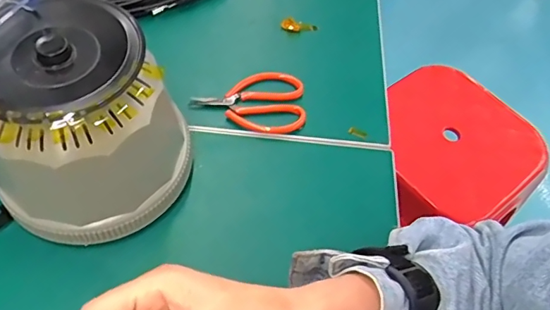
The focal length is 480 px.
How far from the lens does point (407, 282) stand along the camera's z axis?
12.35 inches

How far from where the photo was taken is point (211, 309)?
0.794 ft

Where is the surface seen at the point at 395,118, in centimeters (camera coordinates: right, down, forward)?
(22.1, -6.8, 88.5)

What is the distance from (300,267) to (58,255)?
199 mm

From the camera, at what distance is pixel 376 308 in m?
0.301

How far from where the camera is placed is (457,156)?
0.876 meters

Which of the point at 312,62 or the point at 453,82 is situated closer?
the point at 312,62

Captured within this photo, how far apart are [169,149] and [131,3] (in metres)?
0.227

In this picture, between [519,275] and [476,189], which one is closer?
[519,275]

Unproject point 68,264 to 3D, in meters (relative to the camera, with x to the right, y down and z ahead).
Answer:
(-0.166, 0.088, 0.393)

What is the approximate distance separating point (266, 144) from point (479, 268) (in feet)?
0.720

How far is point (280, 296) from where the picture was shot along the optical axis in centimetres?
26.9

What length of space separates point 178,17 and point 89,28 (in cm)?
25.1

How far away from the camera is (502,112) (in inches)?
34.84

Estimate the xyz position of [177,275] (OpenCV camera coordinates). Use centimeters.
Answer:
(-5.1, 6.3, 25.5)

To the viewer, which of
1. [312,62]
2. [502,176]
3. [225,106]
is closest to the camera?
[225,106]

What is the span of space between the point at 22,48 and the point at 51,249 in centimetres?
16.4

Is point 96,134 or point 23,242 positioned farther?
point 23,242

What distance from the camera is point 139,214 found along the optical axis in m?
0.396

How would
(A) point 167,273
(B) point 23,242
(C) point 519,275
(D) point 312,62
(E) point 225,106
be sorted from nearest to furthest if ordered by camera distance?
1. (A) point 167,273
2. (C) point 519,275
3. (B) point 23,242
4. (E) point 225,106
5. (D) point 312,62

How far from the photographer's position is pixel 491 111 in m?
0.872

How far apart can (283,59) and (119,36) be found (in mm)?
268

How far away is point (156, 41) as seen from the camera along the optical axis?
57.1 centimetres
